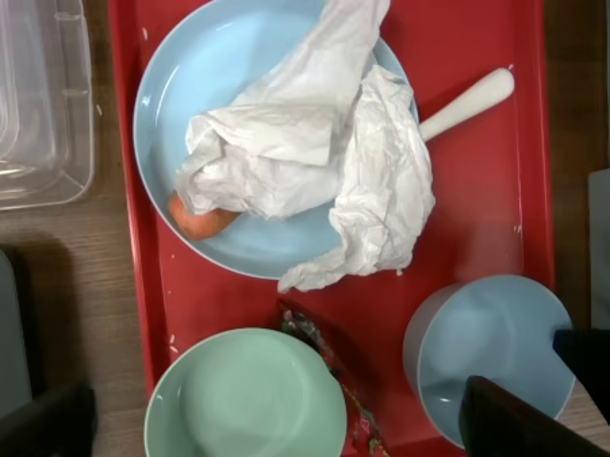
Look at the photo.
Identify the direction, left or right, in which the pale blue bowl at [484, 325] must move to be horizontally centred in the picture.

Left

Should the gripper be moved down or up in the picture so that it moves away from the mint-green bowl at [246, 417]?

Up

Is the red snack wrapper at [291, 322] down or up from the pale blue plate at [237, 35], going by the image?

Down

